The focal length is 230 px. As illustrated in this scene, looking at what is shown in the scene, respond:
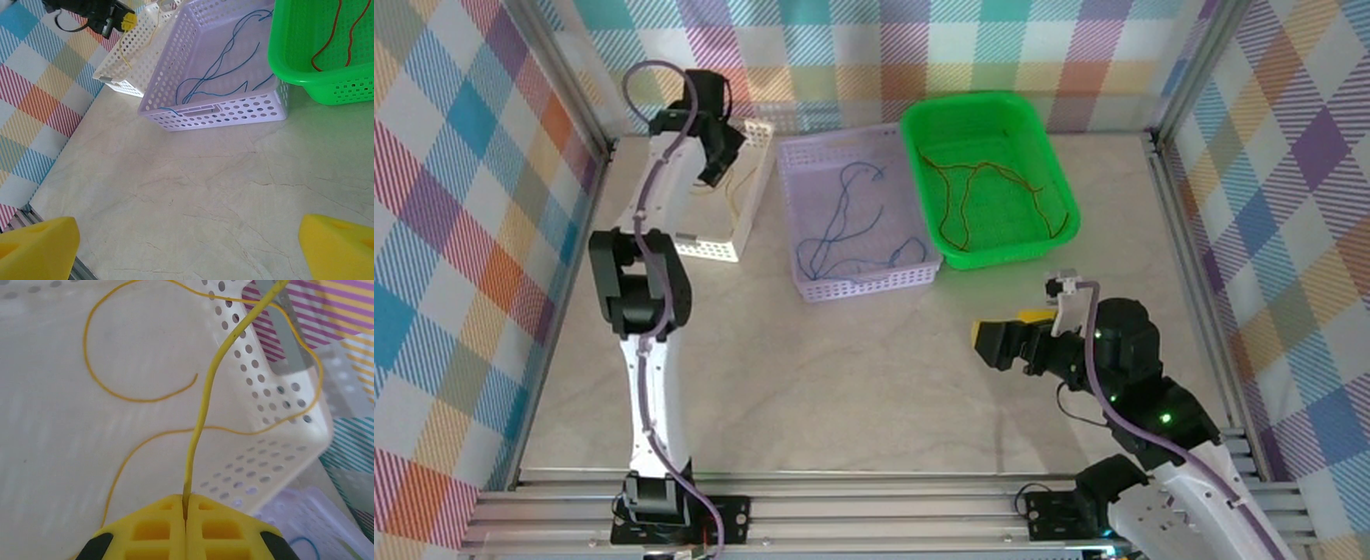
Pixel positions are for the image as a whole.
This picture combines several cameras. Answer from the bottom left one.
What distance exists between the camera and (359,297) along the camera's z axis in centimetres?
17.0

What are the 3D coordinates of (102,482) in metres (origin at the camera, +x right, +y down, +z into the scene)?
(-0.068, 0.052, 0.193)

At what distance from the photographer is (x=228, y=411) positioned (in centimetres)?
23.9

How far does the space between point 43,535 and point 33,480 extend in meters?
0.043

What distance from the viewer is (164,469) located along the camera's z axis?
21.3 cm

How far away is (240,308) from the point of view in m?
0.218

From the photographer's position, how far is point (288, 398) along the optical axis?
0.202 m

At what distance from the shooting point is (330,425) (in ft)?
0.595

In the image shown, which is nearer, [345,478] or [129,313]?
[129,313]

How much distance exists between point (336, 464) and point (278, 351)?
7.28 inches

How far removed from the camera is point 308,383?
0.596ft

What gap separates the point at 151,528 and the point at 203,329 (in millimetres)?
202

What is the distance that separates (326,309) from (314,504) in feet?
0.532

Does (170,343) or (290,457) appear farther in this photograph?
(170,343)

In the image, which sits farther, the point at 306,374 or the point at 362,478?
the point at 362,478

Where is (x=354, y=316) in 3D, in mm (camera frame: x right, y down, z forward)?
(136, -83, 180)

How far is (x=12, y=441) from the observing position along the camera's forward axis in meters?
0.169
